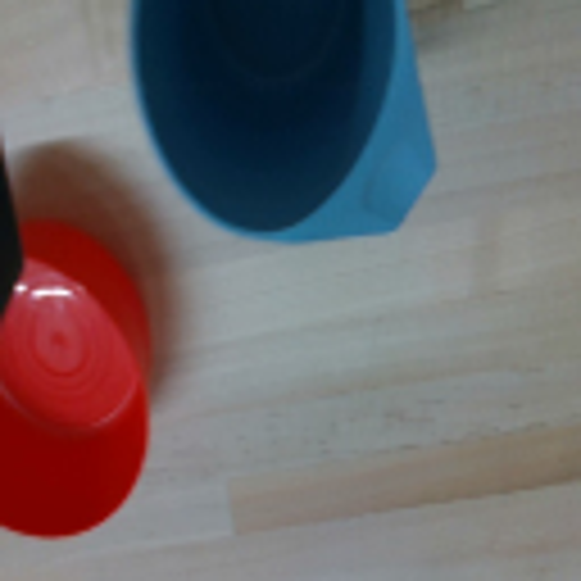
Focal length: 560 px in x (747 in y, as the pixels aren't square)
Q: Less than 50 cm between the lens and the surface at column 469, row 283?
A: Yes
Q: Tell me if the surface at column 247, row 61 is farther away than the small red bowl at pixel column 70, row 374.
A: No
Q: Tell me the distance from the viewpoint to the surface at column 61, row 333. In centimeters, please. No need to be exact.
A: ~31 cm
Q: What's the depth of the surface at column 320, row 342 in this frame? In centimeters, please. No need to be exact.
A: ~31 cm
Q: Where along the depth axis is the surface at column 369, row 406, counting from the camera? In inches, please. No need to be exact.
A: ~13 in
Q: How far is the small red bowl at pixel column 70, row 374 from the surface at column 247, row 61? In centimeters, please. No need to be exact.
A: ~17 cm
